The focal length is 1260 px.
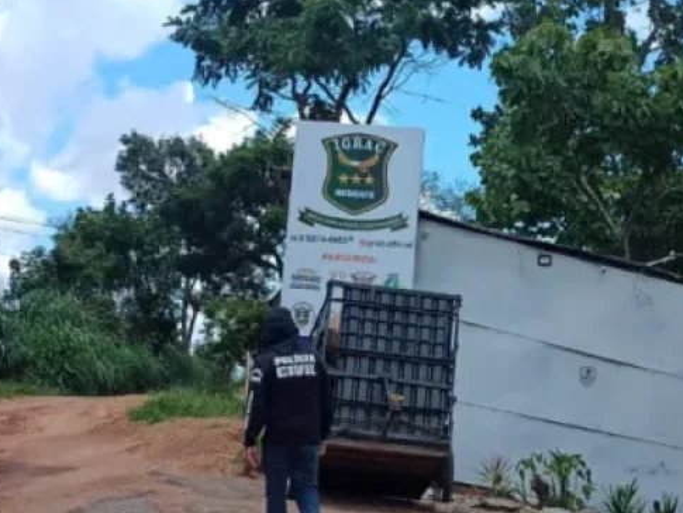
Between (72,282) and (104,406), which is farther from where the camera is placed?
(72,282)

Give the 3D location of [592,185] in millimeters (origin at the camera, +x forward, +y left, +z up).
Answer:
(19817, -3942, 1118)

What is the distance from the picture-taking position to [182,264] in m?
34.1

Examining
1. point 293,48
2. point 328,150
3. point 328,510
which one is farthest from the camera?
point 293,48

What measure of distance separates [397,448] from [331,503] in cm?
84

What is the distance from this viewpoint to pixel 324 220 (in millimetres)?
15331

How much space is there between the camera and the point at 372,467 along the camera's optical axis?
11.8m

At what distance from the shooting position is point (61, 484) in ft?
40.4

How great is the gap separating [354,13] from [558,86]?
437 inches

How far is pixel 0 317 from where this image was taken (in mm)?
28781

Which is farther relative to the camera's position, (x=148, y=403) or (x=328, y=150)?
(x=148, y=403)

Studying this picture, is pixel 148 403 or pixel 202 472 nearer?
pixel 202 472

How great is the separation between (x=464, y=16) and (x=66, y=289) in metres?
12.6

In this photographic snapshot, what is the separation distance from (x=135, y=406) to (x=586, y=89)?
8.06 metres

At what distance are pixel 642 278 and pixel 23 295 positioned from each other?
68.6ft

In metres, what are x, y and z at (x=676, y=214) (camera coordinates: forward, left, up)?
(20.73, -5.53, 0.69)

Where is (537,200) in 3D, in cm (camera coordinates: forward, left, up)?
(1999, -310, 88)

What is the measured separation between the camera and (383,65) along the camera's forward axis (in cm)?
2854

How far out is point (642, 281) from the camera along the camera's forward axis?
16.2m

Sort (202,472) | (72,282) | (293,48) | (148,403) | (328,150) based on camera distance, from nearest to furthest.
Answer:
(202,472) → (328,150) → (148,403) → (293,48) → (72,282)

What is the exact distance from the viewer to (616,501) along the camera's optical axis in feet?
49.9

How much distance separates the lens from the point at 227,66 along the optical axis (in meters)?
30.3

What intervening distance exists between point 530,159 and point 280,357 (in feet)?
38.3
